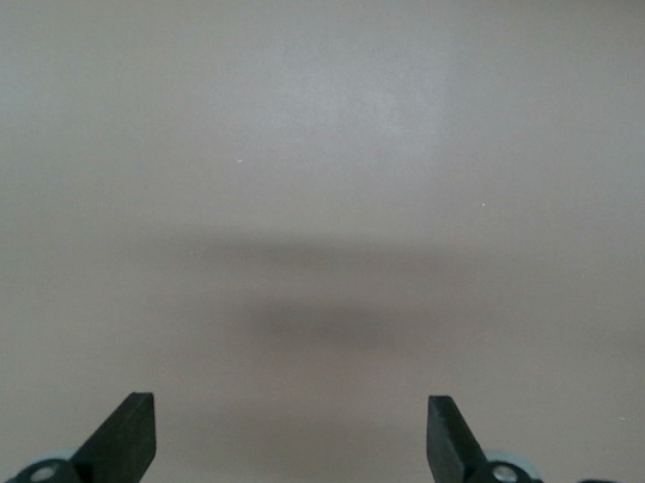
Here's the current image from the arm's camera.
Please tell me the depth of the point at column 253, row 243 as seen from the camera.
1: 53 centimeters
2: 28 centimeters
3: 15 centimeters
=> 1
Is the point at column 596, row 261 more than 30 centimeters from where the picture was taken?
1: No
2: Yes
=> 2
How far into the scene is the point at column 22, row 194, counting from the camera?
1: 53 centimeters
2: 34 centimeters
=> 1
The point at column 394, row 286 — depth?
1: 542 centimeters
2: 53 centimeters
3: 115 centimeters
4: 250 centimeters
=> 2
What's the camera's distance to the point at column 97, row 96?
1: 83 centimeters
2: 50 centimeters
=> 2
